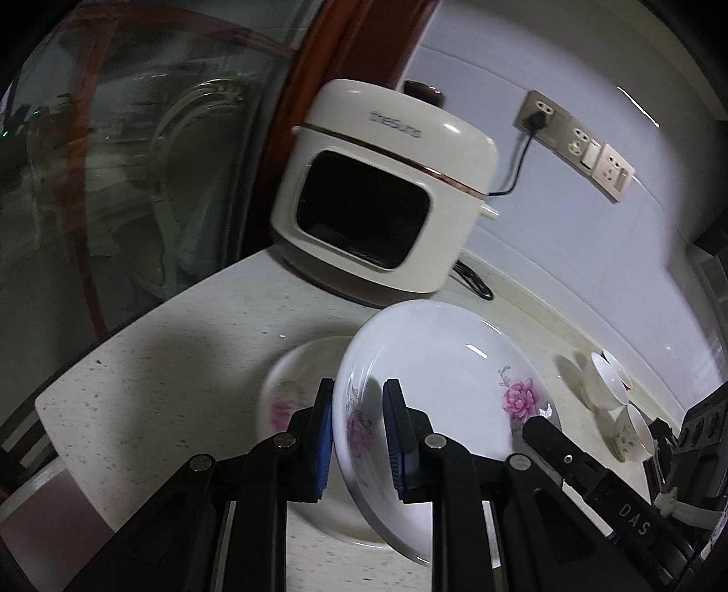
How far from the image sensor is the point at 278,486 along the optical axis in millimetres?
61

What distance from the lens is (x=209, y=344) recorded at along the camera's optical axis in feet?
0.621

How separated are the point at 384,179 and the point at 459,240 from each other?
0.327 feet

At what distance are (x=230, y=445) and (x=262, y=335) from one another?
0.098 m

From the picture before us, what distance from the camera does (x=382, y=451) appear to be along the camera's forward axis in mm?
110

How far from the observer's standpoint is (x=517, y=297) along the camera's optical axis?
19.36 inches

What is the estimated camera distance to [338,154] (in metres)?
0.202

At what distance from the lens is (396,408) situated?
9.5 cm

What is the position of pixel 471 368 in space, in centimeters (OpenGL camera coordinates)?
(7.1, -3.4, -16.6)

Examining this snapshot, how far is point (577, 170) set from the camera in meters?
0.342

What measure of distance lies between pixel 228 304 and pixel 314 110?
0.643 feet

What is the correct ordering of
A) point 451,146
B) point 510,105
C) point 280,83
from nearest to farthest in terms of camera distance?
point 451,146, point 280,83, point 510,105

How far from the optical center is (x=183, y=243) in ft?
1.966

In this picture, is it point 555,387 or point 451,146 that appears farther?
point 555,387

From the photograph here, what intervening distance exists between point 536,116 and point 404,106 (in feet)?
1.155

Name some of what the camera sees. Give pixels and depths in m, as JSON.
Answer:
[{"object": "wall socket", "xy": [559, 130], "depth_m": 0.319}, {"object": "cream rice cooker", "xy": [382, 181], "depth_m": 0.206}]

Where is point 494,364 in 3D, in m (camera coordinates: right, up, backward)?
(0.090, -0.034, -0.169)

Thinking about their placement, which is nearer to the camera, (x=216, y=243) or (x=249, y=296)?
(x=249, y=296)
